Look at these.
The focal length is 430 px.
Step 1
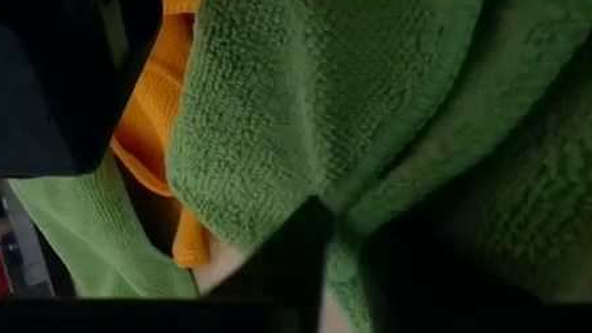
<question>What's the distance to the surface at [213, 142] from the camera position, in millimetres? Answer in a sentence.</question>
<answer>The depth is 106 millimeters.</answer>
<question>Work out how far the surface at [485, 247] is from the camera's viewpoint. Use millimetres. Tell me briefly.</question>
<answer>Somewhere near 78 millimeters.</answer>
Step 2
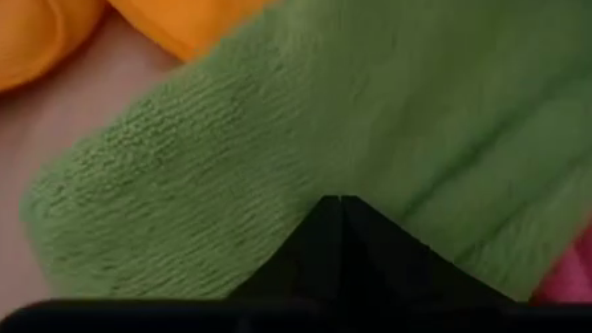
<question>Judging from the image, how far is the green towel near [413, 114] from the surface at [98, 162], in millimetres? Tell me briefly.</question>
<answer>Best guess: 81 millimeters.</answer>
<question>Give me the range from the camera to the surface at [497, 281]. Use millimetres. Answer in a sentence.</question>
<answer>It's 102 millimeters away.</answer>
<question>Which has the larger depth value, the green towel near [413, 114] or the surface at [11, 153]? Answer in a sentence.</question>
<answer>The surface at [11, 153] is farther.</answer>
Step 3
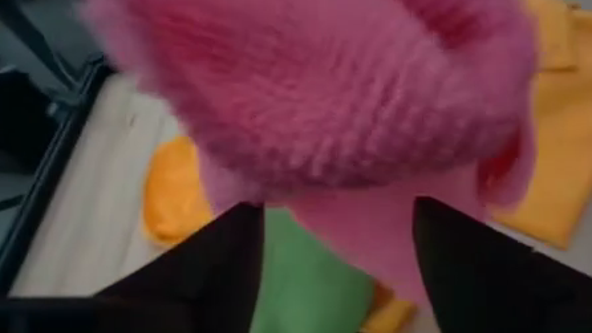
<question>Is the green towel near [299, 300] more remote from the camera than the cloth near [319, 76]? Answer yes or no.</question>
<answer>Yes</answer>
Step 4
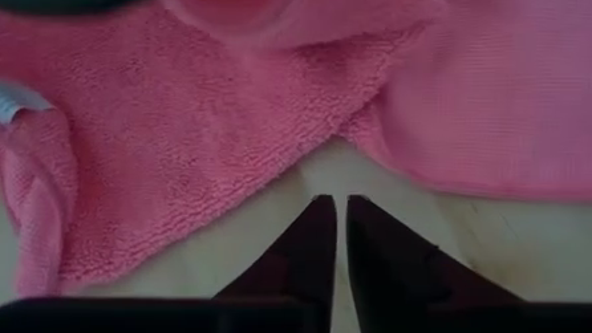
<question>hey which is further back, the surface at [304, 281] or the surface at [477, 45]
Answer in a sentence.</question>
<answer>The surface at [477, 45] is further away.</answer>
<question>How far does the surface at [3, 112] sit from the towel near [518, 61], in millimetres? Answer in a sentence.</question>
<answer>It's about 203 millimeters.</answer>
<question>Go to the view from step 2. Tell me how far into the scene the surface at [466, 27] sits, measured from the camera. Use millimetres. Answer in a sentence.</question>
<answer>It's 120 millimeters away.</answer>
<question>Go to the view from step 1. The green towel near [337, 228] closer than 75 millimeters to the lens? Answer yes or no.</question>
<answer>No</answer>
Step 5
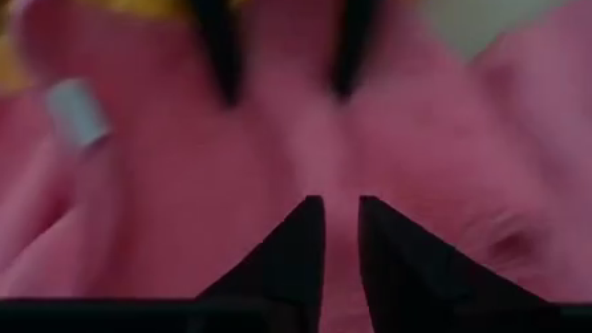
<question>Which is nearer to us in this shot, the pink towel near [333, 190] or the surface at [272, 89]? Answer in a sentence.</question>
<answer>The pink towel near [333, 190] is the nearer one.</answer>
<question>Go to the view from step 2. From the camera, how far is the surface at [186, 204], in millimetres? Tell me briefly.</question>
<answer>109 millimeters.</answer>
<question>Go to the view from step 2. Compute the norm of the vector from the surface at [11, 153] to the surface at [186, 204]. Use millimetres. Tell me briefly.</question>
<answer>Roughly 80 millimeters in a straight line.</answer>
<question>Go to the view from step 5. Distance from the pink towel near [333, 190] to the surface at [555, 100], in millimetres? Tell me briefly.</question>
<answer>Approximately 99 millimeters.</answer>
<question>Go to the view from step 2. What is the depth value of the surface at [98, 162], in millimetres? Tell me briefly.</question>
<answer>Somewhere near 103 millimeters.</answer>
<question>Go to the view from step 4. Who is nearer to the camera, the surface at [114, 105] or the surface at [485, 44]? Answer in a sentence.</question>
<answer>The surface at [485, 44] is in front.</answer>
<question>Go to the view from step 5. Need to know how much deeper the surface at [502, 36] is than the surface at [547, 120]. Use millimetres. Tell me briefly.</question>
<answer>Something like 30 millimeters.</answer>
